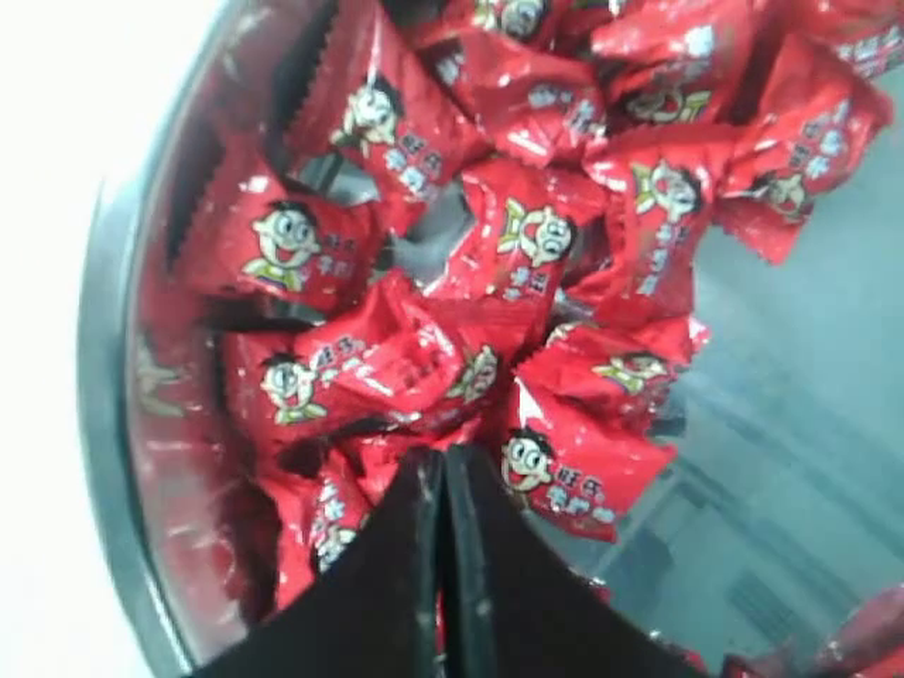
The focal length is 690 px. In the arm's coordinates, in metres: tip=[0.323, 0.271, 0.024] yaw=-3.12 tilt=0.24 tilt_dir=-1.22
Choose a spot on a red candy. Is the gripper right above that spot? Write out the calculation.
Red candy: at (375, 106)
Where the gripper would land: (457, 435)
Offset right in the picture ≈ -0.016 m
Offset up in the picture ≈ 0.067 m
Picture right, in the arm's axes = (cos(yaw), sin(yaw)) = (cos(-3.12), sin(-3.12)) = (-1.000, -0.022)
Picture up, in the arm's axes = (-sin(yaw), cos(yaw)) = (0.022, -1.000)
Move = offset right × picture right + offset up × picture up = -0.016 × (-1.000, -0.022) + 0.067 × (0.022, -1.000) = (0.017, -0.067) m
New position = tip + move = (0.323, 0.271) + (0.017, -0.067) = (0.340, 0.204) m
Distance to move = √(0.017² + (-0.067)²) = 0.069 m
Lined up (within 0.02 m)? 0.069 ≥ 0.02, so no
